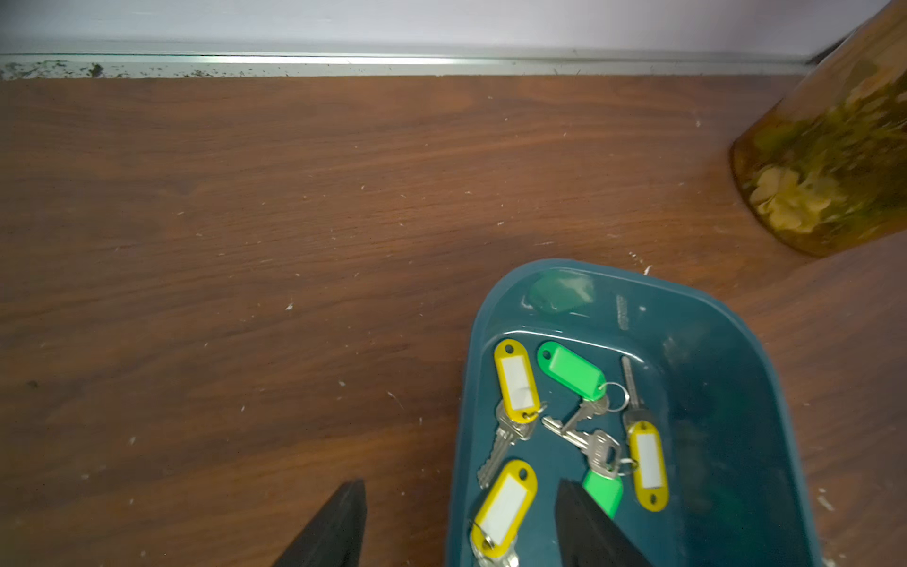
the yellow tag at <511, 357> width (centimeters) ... 2
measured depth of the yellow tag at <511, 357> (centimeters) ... 20
